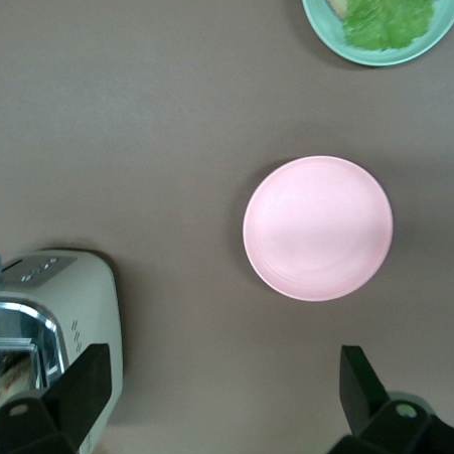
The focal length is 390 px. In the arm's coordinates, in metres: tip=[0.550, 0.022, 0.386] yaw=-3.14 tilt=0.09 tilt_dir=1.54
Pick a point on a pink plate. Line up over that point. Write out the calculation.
Pink plate: pixel (317, 232)
Spot straight below the gripper: (243, 216)
Error right in the picture ≈ 0.102 m
Error up in the picture ≈ -0.023 m
Picture right, in the arm's axes = (cos(yaw), sin(yaw)) = (cos(-3.14), sin(-3.14)) = (-1.000, -0.002)
Picture up, in the arm's axes = (-sin(yaw), cos(yaw)) = (0.002, -1.000)
Move = error right × picture right + error up × picture up = 0.102 × (-1.000, -0.002) + (-0.023) × (0.002, -1.000) = (-0.102, 0.023) m
Goal = tip + move = (0.550, 0.022) + (-0.102, 0.023) = (0.448, 0.045) m
Distance to move = √((-0.102)² + 0.023²) = 0.105 m
Already lined up (within 0.02 m)? 0.105 ≥ 0.02, so no
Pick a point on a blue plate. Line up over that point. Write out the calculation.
Blue plate: pixel (325, 23)
Spot straight below the gripper: (243, 216)
Error right in the picture ≈ 0.106 m
Error up in the picture ≈ 0.241 m
Picture right, in the arm's axes = (cos(yaw), sin(yaw)) = (cos(-3.14), sin(-3.14)) = (-1.000, -0.002)
Picture up, in the arm's axes = (-sin(yaw), cos(yaw)) = (0.002, -1.000)
Move = error right × picture right + error up × picture up = 0.106 × (-1.000, -0.002) + 0.241 × (0.002, -1.000) = (-0.106, -0.241) m
Goal = tip + move = (0.550, 0.022) + (-0.106, -0.241) = (0.444, -0.219) m
Distance to move = √((-0.106)² + (-0.241)²) = 0.263 m
Already lined up (within 0.02 m)? 0.263 ≥ 0.02, so no
